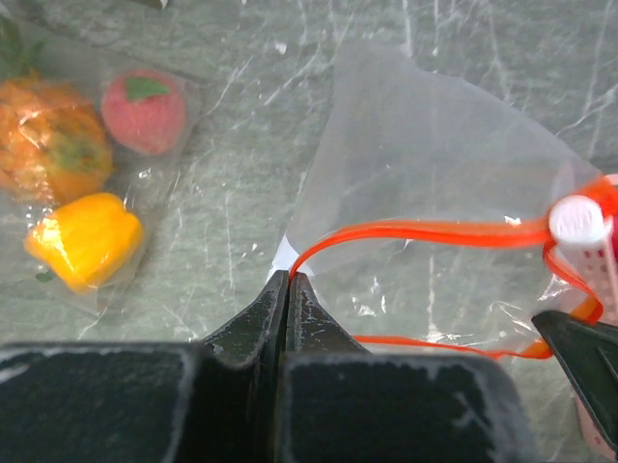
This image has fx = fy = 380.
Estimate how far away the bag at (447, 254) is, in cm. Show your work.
Physical span ≈ 30.1 cm
Opposite edges: (418, 346), (496, 99)
Span in pixels = √((496 − 418)² + (346 − 99)²) = 259 px
Distance = focal length × physical span ÷ span in pixels = 380 × 30.1 ÷ 259 = 44.2 cm
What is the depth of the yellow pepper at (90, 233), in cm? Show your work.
Physical span ≈ 7.7 cm
Opposite edges: (53, 271), (122, 202)
Span in pixels = √((122 − 53)² + (271 − 202)²) = 98 px
Distance = focal length × physical span ÷ span in pixels = 380 × 7.7 ÷ 98 = 29.9 cm
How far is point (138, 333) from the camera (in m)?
0.365
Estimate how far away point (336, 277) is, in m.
0.395
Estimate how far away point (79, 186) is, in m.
0.309
